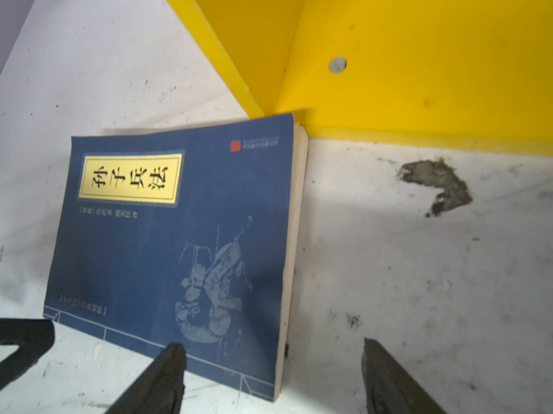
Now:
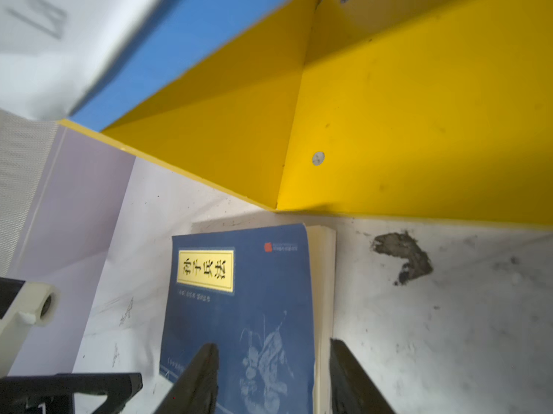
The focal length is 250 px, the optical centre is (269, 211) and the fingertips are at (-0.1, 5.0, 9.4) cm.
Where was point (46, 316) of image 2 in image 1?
out of view
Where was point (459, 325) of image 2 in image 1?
[501, 256]
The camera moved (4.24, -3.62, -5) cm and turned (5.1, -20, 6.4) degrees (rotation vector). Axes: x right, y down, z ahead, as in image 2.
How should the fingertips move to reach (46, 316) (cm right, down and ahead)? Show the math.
Same point in image 1: out of view, so can't triangulate
Depth by eye: about 22.7 cm
Right of the camera: about -20.4 cm
Down from the camera: about 8.9 cm
From the fingertips = (right, down, depth) - fingertips = (-20.4, 8.9, 22.7) - (-0.1, 5.0, 9.4) = (-20.3, 3.9, 13.3) cm
Between the fingers? no
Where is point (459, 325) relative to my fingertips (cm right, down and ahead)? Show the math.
Same point in image 1: (501, 256)
Lens distortion: small
Without the rotation = (501, 256) rotated by (-5.1, 20, -6.4) degrees = (777, 265)
Shift in x = 777 - 459 = 318 px
Pixels from centre = 777 - 269 = 508 px
Depth = (focal length * move right - pixels from centre * move ahead) / shift = (250 * 4.24 - 508 * (-5)) / 318 = (1060 - (-2540)) / 318 = 3600 / 318 = 11.3 cm
Right of the camera: about 8.6 cm
Down from the camera: about 4.9 cm
From the fingertips = (right, down, depth) - fingertips = (8.6, 4.9, 11.3) - (-0.1, 5.0, 9.4) = (8.7, -0.1, 1.9) cm
Between the fingers? no
